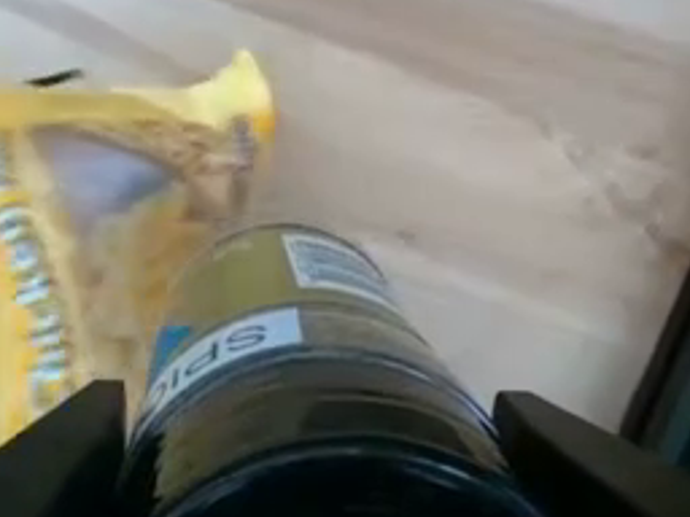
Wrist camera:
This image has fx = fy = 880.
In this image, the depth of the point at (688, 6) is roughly 237mm.
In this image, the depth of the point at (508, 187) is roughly 238mm.
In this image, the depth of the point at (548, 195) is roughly 240mm.
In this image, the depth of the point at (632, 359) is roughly 250mm.
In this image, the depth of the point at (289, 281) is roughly 118mm.
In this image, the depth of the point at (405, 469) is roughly 72mm.
